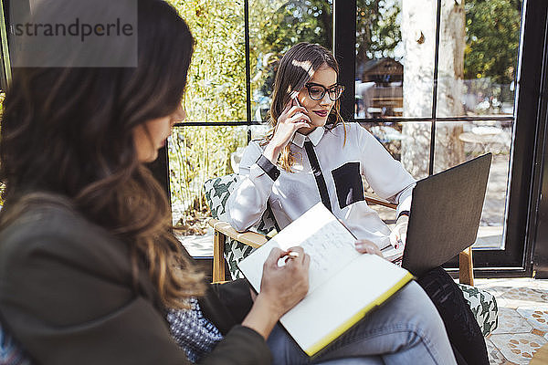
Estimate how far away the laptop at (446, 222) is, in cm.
132.8
